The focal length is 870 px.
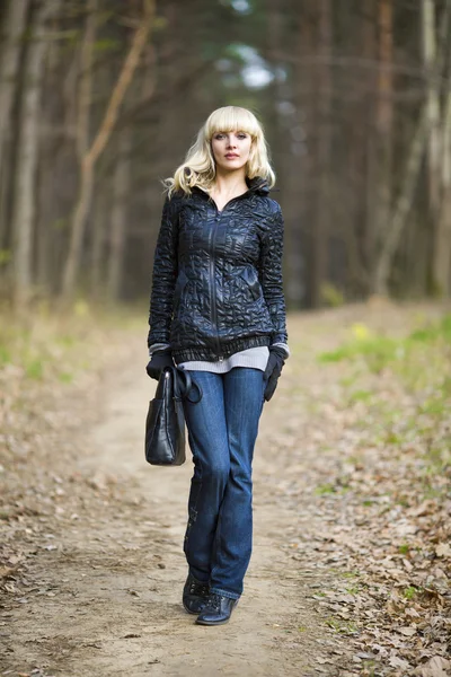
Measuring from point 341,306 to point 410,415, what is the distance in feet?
49.4

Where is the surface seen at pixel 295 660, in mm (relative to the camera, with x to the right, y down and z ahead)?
(341, 1560, 4203)

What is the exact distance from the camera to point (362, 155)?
33.1 meters

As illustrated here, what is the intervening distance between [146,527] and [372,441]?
10.5 ft

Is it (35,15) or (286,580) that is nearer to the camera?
(286,580)

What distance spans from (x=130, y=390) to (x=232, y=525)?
8.09m

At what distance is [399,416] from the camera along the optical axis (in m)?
9.69

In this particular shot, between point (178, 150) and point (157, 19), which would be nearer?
point (157, 19)

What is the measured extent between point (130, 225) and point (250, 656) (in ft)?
135

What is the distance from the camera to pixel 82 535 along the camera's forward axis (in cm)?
636

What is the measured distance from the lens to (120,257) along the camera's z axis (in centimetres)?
3559

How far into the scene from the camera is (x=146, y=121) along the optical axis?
2377 cm

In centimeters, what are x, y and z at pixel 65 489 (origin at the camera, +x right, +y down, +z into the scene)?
(-138, 130, 750)

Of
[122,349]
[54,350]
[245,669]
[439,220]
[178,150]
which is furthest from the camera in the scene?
[178,150]

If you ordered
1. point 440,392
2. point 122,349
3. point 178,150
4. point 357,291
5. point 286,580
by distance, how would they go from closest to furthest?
point 286,580, point 440,392, point 122,349, point 357,291, point 178,150

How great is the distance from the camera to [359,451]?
8.77 metres

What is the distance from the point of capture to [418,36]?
800 inches

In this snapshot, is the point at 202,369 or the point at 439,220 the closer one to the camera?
the point at 202,369

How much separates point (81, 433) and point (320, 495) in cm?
330

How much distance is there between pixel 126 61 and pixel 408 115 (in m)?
11.0

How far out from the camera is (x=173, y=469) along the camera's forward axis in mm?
8633

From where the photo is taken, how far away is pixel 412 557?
227 inches

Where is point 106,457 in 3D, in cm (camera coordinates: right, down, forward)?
(-121, 121, 882)
